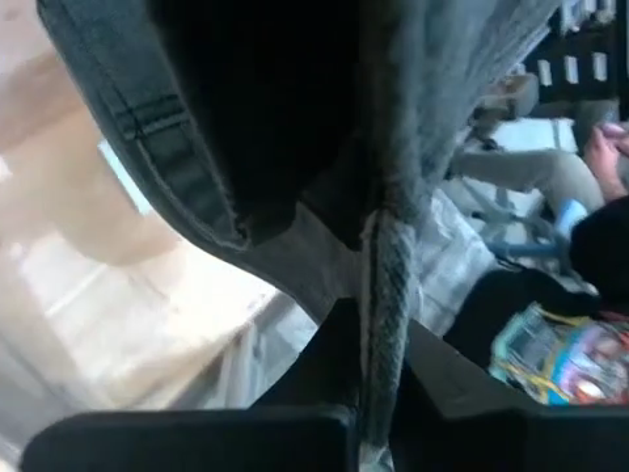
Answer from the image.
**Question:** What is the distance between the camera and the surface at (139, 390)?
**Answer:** 0.231 metres

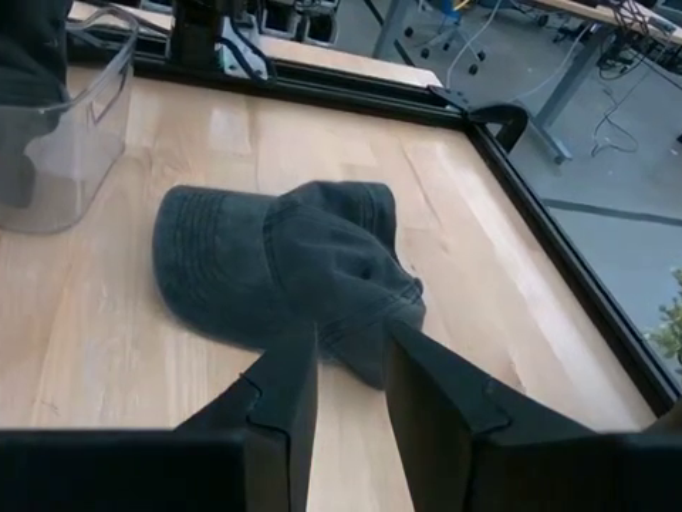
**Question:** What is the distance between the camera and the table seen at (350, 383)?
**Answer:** 0.309 metres

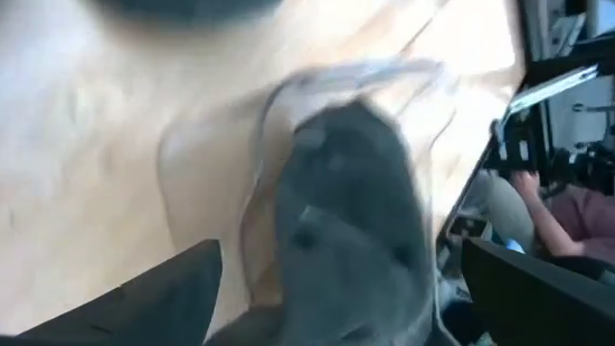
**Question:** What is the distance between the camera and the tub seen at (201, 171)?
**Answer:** 0.223 metres

